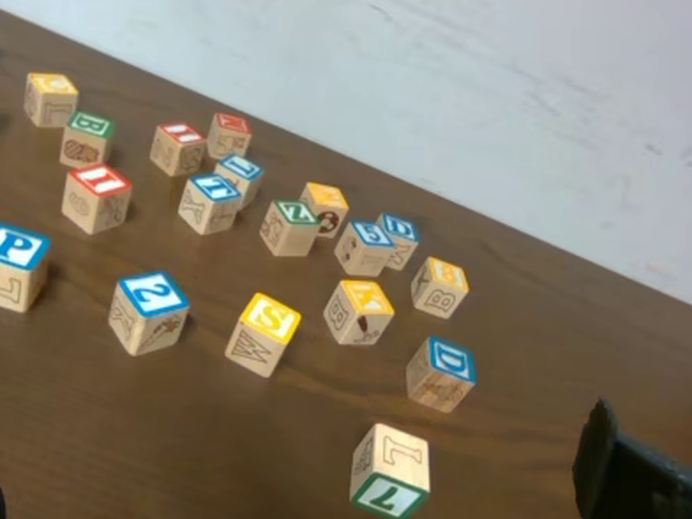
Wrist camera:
(1) If the pale-sided cube @ column 150, row 300 slid straight away from the gripper, which way would it move across this image, right or left?
Solution: left
(2) Looking from the camera, on which side of the yellow-faced cube @ column 269, row 322 would you find the pale-sided cube @ column 150, row 300, left or right?
Solution: left
